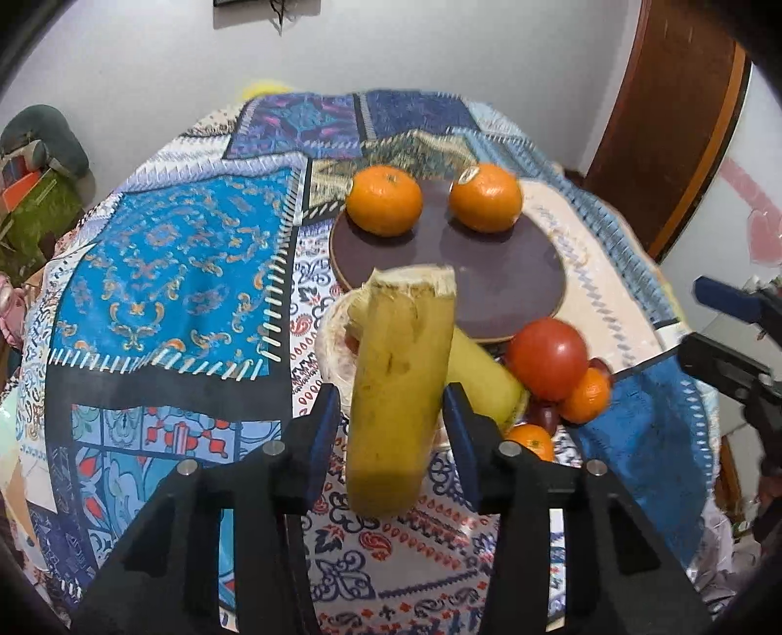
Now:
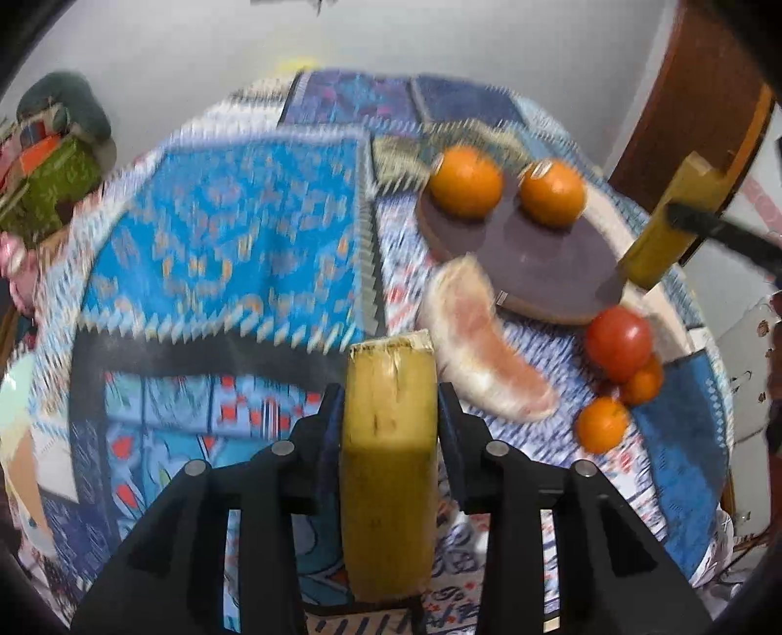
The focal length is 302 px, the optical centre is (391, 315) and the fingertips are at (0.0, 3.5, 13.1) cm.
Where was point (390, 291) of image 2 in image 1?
[295, 325]
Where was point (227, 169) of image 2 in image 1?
[170, 210]
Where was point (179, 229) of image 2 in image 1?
[122, 275]
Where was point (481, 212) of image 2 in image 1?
[399, 229]
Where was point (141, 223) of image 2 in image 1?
[94, 269]
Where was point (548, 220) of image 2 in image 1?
[482, 226]
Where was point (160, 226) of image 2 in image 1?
[107, 273]
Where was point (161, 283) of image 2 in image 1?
[109, 325]
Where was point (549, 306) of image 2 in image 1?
[474, 322]
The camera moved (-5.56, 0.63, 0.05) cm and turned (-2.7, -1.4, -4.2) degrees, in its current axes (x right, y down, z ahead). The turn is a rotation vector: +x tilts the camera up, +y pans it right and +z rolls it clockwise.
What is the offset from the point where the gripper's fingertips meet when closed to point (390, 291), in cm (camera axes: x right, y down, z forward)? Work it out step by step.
Match in image 1: (295, 325)
Lens distortion: small
Corrected for the turn = (295, 325) rotated by (2.7, 1.4, 4.2) degrees = (303, 304)
Disparity in x = 303 − 390 = -87 px
Pixels from centre = 303 − 391 = -88 px
Depth = (focal length × move right − pixels from centre × move ahead) / disparity = (302 × (-5.56) − (-88) × 0.05) / (-87) = (-1679.12 − (-4.4)) / (-87) = -1674.72 / (-87) = 19.2 cm
Right of the camera = (x − centre x) × depth / focal length = (390 − 391) × 19.2 / 302 = -0.1 cm
Down from the camera = (y − centre y) × depth / focal length = (291 − 315) × 19.2 / 302 = -1.5 cm
Offset = (right, down, depth) − fingertips = (-0.1, -1.5, 19.2) − (0.0, 3.5, 13.1) = (-0.1, -5.0, 6.1) cm
Between the fingers? no
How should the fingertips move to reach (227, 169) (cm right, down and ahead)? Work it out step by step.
Match in image 1: (170, 210)
Lens distortion: too large to triangulate
Estimated depth ≈ 22.7 cm
Right of the camera ≈ -15.4 cm
Down from the camera ≈ -13.7 cm
Offset = (right, down, depth) − fingertips = (-15.4, -13.7, 22.7) − (0.0, 3.5, 13.1) = (-15.4, -17.2, 9.6) cm
Between the fingers? no
